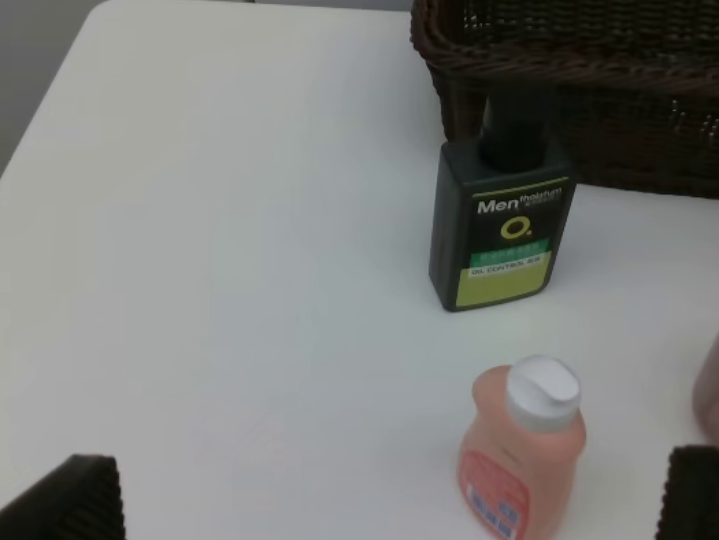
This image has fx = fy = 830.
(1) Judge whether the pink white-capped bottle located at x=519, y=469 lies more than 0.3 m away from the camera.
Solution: yes
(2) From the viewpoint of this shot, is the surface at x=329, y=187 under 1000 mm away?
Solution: yes
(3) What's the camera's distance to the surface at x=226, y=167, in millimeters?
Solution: Along the camera's viewing axis, the surface at x=226, y=167 is 617 mm out.
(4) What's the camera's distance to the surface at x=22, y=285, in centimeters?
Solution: The surface at x=22, y=285 sits 54.6 cm from the camera.
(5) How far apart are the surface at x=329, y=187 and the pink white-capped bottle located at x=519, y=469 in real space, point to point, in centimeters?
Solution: The direct distance between the surface at x=329, y=187 and the pink white-capped bottle located at x=519, y=469 works out to 28.3 cm.
